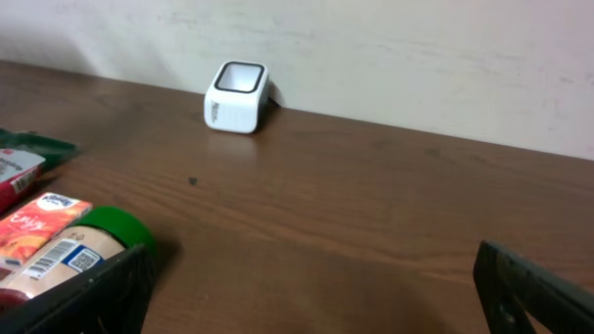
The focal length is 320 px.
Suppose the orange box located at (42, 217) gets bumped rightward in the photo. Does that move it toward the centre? yes
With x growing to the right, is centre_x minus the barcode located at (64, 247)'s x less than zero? no
